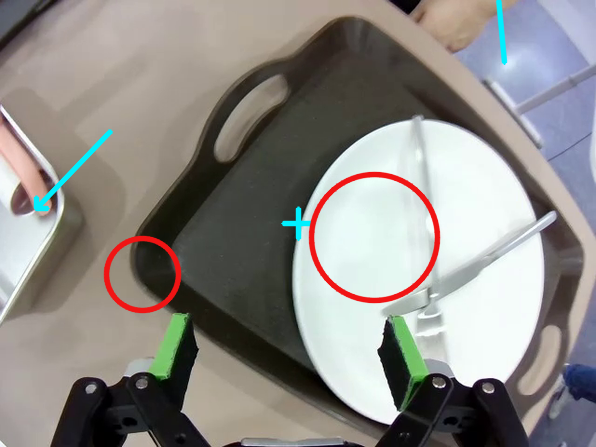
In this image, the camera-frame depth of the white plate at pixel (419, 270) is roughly 26.2 cm.
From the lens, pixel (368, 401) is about 23.1 cm away.
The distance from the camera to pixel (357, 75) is 27.6 cm.
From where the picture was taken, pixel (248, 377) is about 23.2 cm away.
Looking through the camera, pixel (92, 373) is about 20.6 cm away.
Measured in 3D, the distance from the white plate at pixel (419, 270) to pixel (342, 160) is 10.8 cm.
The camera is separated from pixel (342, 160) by 24.4 cm.
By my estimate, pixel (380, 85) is 28.0 cm from the camera.
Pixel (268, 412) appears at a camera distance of 23.2 cm.
